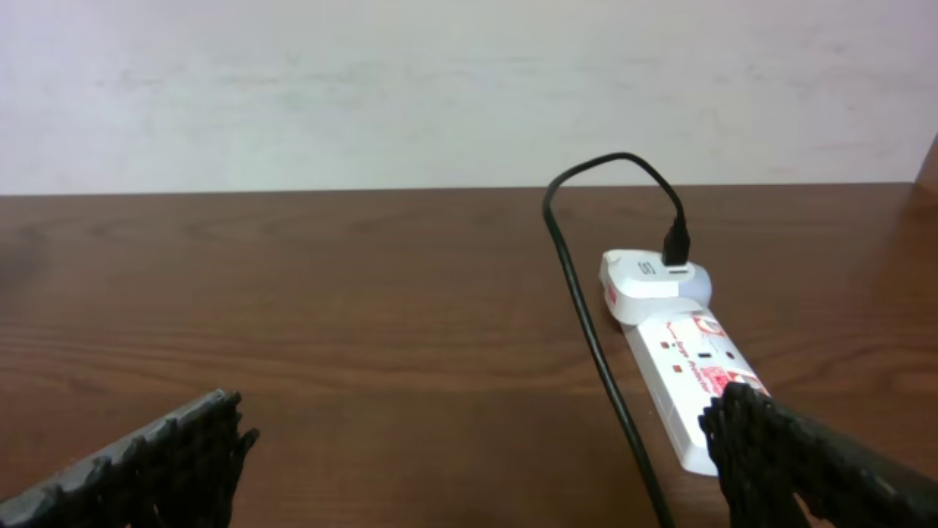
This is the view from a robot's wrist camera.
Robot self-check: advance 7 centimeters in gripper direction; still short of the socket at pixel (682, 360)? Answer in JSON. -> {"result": true}
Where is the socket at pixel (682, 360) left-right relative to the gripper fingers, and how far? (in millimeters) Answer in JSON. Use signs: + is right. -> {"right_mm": 139}
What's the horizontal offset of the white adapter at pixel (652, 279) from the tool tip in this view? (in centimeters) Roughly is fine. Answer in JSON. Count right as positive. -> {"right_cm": 13}
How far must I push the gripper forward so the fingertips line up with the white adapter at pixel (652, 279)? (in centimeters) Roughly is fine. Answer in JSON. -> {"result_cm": 23}
